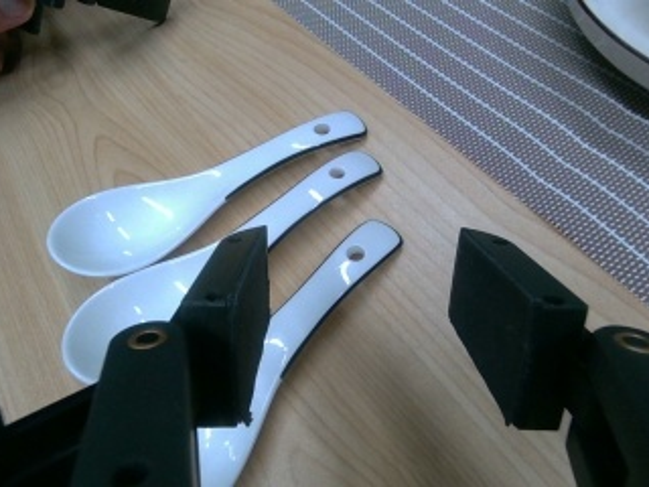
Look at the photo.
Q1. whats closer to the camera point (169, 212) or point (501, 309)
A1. point (501, 309)

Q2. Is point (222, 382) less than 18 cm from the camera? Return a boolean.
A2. true

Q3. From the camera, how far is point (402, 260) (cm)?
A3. 16.7 cm

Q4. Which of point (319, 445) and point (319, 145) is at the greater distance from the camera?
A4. point (319, 145)

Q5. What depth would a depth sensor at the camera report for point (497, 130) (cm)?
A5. 18.8 cm

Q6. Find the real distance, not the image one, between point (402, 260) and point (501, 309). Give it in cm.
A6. 8.5 cm

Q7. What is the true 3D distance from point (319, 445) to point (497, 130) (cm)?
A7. 14.3 cm

